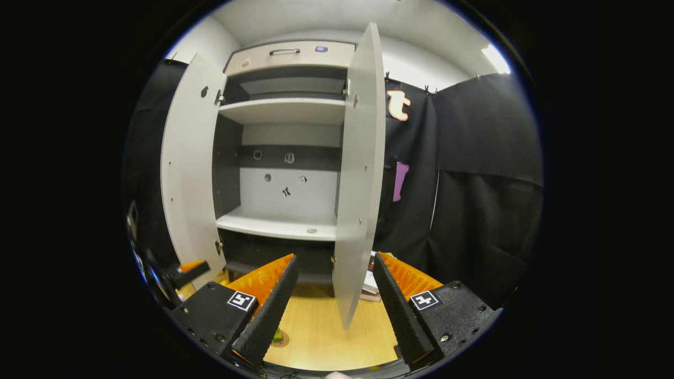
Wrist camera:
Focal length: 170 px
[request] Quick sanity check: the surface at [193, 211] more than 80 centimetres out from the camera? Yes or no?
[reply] no
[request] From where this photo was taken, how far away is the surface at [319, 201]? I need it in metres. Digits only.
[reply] 0.759
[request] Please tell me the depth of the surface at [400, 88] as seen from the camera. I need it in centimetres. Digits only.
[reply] 93.1
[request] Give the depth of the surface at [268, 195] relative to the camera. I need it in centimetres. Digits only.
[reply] 72.9
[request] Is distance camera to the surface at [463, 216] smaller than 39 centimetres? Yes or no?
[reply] no
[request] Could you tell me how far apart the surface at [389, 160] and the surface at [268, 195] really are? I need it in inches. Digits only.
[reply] 29.0
